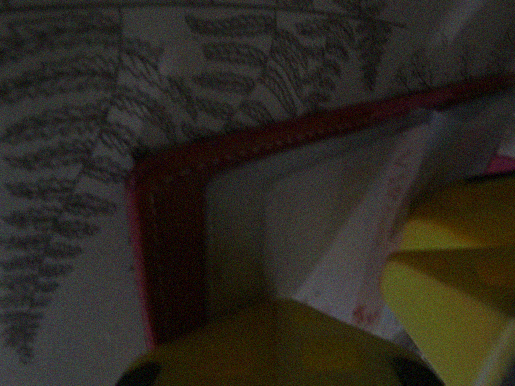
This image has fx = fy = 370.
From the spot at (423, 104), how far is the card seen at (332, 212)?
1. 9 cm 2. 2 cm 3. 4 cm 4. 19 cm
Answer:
3
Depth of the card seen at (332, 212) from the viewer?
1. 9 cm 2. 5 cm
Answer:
1
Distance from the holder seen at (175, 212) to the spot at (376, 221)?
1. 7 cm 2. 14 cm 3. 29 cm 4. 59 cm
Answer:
1
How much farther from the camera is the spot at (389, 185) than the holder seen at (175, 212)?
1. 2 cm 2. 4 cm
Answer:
2
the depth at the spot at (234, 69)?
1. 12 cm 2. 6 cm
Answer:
2
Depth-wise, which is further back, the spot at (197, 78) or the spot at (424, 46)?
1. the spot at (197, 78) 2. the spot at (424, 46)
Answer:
2
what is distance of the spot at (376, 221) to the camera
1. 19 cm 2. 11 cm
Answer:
2
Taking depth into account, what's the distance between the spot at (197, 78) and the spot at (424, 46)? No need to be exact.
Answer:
7 cm
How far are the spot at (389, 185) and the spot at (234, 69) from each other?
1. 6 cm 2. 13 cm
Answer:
1
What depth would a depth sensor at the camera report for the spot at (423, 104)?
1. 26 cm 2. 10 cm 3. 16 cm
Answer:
2
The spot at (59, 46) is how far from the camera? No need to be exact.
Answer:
4 cm
